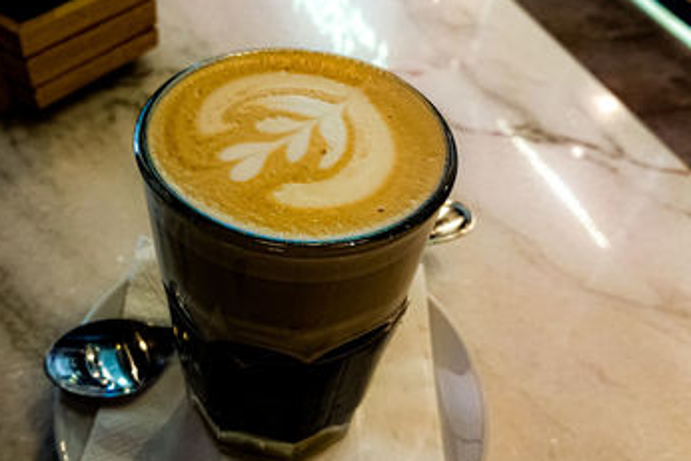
The depth of the white saucer is 10 inches.
The depth of the spot at x=548, y=366 is 11 inches.
In this photo, of the metal spoon at x=152, y=344 and the latte, the one closer to the camera is the latte.
The z-distance from the camera to the spot at x=142, y=328 is 10 inches.
From the look of it, the spot at x=534, y=388 is 11 inches from the camera.
The camera is separated from the spot at x=606, y=326 by 12 inches.
The real-world distance between the latte at x=298, y=146 and the white saucer at x=446, y=382 is approximately 4 inches.
